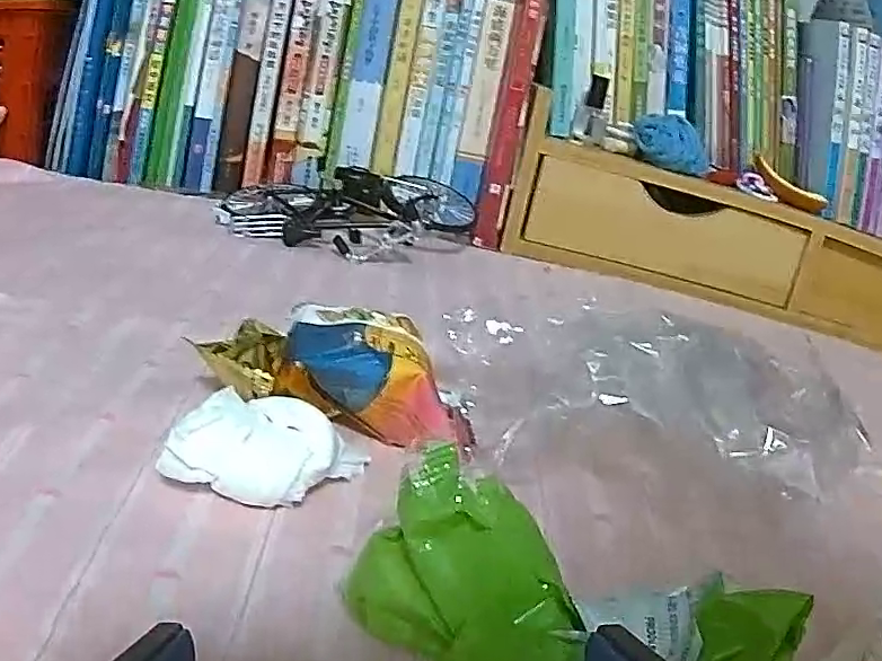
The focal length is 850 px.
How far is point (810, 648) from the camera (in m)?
0.241
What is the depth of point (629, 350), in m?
0.289
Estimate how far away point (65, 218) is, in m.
0.478
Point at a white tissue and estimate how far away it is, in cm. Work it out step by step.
Location: (259, 454)
Edges: (247, 504), (284, 397)
Size in pixels = √((284 − 247)² + (504 − 397)²) = 113 px
True size ≈ 3.4 cm
Depth = focal length × true size / size in pixels = 850 × 3.4 / 113 = 25.6 cm
